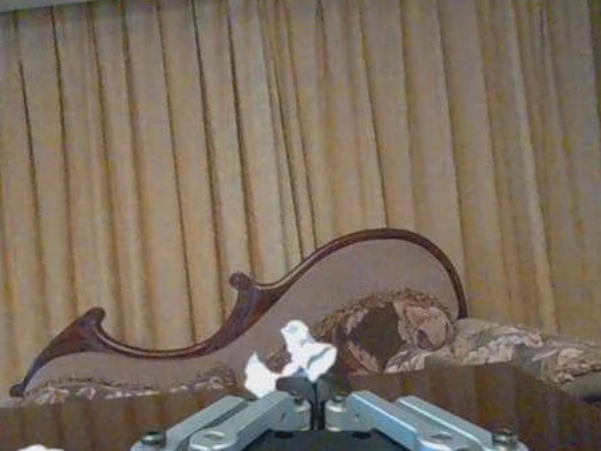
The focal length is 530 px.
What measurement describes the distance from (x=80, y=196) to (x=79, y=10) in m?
0.897

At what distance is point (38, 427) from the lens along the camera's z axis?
61.9 cm

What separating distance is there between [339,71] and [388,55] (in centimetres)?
24.3

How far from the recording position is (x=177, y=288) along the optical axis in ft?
7.922

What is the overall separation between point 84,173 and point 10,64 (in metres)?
0.648

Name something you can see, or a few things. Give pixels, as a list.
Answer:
- white paper wad (293,359)

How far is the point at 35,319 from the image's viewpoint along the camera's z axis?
2.435m

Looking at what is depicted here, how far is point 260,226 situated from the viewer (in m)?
2.415

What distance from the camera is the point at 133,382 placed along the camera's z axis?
1.750 meters

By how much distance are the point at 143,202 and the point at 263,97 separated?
2.439 ft

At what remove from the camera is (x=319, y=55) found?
2536 millimetres

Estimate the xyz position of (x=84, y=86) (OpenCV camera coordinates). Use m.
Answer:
(-1.026, -0.662, 2.508)

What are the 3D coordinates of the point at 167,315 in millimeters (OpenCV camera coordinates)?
(-619, 420, 2408)

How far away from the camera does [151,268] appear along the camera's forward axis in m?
2.429

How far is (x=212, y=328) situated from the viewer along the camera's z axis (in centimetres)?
239.5
